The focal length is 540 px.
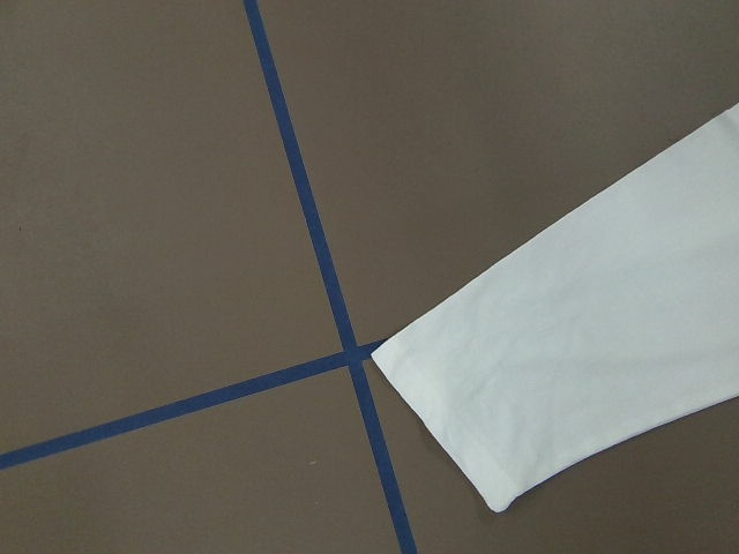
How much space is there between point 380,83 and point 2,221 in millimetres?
294

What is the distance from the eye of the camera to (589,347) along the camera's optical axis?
355mm

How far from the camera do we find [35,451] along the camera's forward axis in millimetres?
366

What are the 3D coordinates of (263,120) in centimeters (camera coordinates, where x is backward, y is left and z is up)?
(-39.2, 7.8, 11.7)

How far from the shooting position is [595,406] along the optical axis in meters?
0.35

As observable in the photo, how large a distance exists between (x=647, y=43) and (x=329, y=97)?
0.761 ft

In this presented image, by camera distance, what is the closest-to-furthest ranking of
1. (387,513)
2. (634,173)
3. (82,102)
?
(387,513)
(634,173)
(82,102)

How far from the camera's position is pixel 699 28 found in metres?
0.38

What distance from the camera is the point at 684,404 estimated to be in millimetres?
347

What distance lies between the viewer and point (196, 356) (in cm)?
37.0

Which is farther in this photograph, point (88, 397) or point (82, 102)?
point (82, 102)

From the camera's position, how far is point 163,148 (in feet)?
1.29

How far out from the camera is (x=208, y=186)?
387 millimetres

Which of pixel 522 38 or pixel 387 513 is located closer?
pixel 387 513

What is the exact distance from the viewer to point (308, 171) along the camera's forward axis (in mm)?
385

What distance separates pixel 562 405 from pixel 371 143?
0.22 m

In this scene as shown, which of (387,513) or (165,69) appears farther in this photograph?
(165,69)

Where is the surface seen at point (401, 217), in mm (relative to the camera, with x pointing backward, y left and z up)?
(-376, -22, 44)

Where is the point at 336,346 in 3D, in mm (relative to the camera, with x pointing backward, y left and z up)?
(-366, 23, -45)

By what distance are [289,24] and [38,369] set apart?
1.010ft

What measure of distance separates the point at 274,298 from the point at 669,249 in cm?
27.1

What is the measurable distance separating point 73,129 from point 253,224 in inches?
6.19

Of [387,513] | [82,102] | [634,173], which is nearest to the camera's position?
[387,513]
